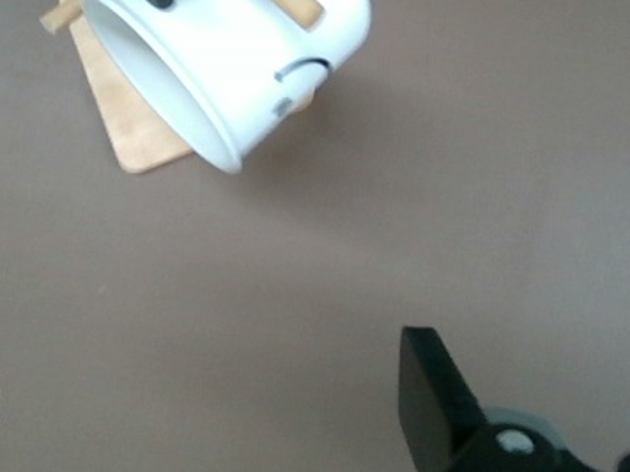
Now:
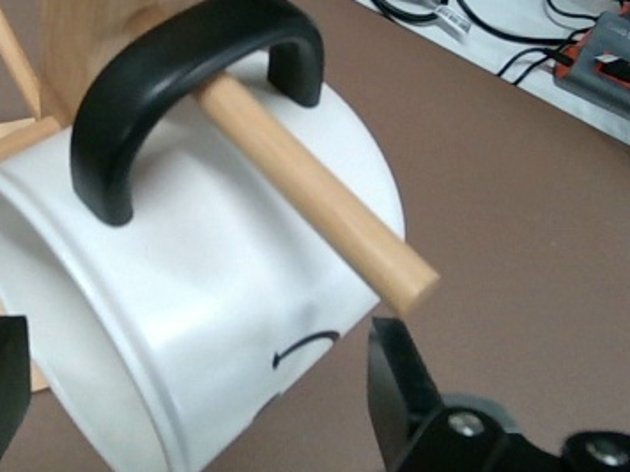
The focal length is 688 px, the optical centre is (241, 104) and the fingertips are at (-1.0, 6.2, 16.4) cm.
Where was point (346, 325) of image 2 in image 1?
[332, 56]
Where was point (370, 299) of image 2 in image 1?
[342, 40]
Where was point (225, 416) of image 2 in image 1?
[253, 113]
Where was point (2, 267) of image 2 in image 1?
[121, 56]
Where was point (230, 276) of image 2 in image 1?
[240, 31]
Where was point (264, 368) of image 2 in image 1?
[272, 82]
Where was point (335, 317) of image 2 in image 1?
[319, 50]
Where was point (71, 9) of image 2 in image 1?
out of view
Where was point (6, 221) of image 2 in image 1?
[112, 22]
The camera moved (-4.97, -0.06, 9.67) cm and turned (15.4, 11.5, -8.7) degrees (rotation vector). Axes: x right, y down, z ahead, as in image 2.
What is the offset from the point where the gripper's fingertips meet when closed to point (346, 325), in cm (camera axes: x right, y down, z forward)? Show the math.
Match in image 1: (332, 56)
Lens distortion: small
Corrected for the turn = (332, 56) rotated by (-15.4, -11.5, 8.7) degrees = (185, 246)
Shift in x = 185 - 346 = -161 px
Pixels from centre = 185 - 241 = -56 px
Depth = (focal length * move right - pixels from centre * move ahead) / shift = (688 * (-4.97) - (-56) * 9.67) / (-161) = (-3419.36 - (-541.52)) / (-161) = -2877.84 / (-161) = 17.9 cm
Right of the camera = (x - centre x) * depth / focal length = (346 - 241) * 17.9 / 688 = 2.7 cm
Down from the camera = (y - centre y) * depth / focal length = (325 - 104) * 17.9 / 688 = 5.7 cm
Offset = (right, down, depth) - fingertips = (2.7, 5.7, 17.9) - (-1.0, 6.2, 16.4) = (3.7, -0.5, 1.5) cm
If I closed now, would that point be between the fingertips? no
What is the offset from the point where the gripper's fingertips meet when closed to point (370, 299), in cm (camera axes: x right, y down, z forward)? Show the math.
Match in image 1: (342, 40)
Lens distortion: small
Corrected for the turn = (342, 40) rotated by (-15.4, -11.5, 8.7) degrees = (198, 232)
Shift in x = 198 - 370 = -172 px
Pixels from centre = 198 - 241 = -43 px
Depth = (focal length * move right - pixels from centre * move ahead) / shift = (688 * (-4.97) - (-43) * 9.67) / (-172) = (-3419.36 - (-415.81)) / (-172) = -3003.55 / (-172) = 17.5 cm
Right of the camera = (x - centre x) * depth / focal length = (370 - 241) * 17.5 / 688 = 3.3 cm
Down from the camera = (y - centre y) * depth / focal length = (299 - 104) * 17.5 / 688 = 5.0 cm
Offset = (right, down, depth) - fingertips = (3.3, 5.0, 17.5) - (-1.0, 6.2, 16.4) = (4.3, -1.2, 1.1) cm
If I closed now, would that point be between the fingertips? maybe
